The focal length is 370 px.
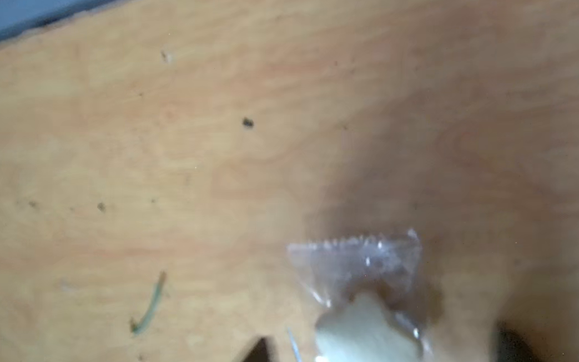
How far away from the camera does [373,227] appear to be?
10.9 cm

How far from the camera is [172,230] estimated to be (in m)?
0.151

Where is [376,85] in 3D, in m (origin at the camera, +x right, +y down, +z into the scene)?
(0.026, -0.026, 0.107)

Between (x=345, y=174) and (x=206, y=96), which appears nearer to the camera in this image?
(x=345, y=174)

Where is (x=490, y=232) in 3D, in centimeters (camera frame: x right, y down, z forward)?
(5.3, 1.3, 9.1)

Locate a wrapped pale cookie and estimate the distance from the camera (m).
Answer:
(371,354), 0.103 m

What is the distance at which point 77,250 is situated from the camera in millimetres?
177

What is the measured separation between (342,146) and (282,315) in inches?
2.12

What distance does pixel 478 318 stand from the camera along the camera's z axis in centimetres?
9.4

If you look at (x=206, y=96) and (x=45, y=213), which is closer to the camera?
(x=206, y=96)

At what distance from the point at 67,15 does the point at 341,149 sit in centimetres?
14.4

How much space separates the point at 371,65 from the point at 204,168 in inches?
2.71

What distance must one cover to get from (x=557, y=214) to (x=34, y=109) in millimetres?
208

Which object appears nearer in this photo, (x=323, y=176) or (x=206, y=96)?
(x=323, y=176)

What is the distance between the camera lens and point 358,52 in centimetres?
10.9

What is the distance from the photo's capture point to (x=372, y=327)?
0.104 metres

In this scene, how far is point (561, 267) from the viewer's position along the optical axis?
0.272ft

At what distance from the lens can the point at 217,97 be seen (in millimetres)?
138
